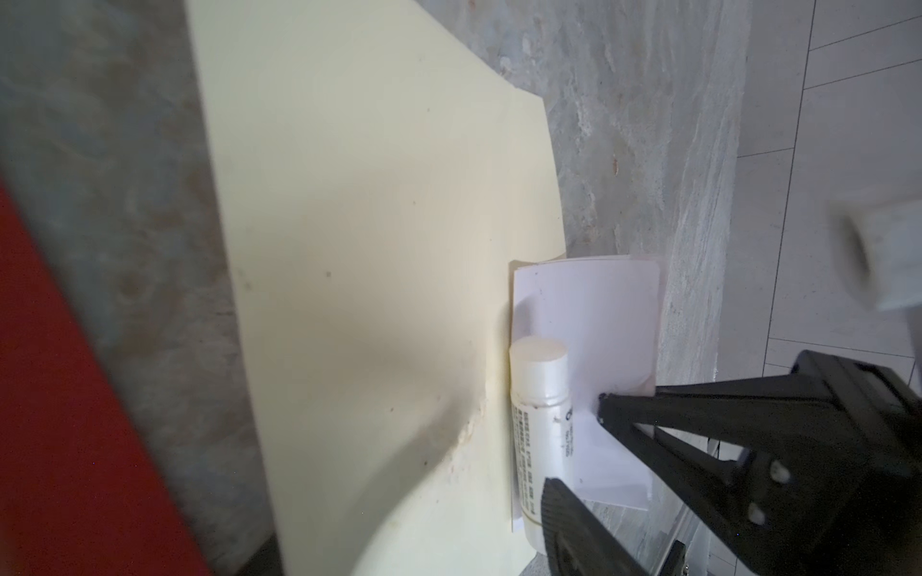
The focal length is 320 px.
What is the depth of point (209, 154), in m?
0.069
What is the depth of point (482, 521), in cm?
14.1
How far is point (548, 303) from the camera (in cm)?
14.6
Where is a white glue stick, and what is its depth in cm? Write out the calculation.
Location: (542, 409)
Edges: (514, 446), (572, 443)
Size in pixels = √((572 - 514)² + (446 - 443)²) = 58 px
Real size ≈ 2.4 cm
Distance = focal length × real size / size in pixels = 320 × 2.4 / 58 = 13.2 cm
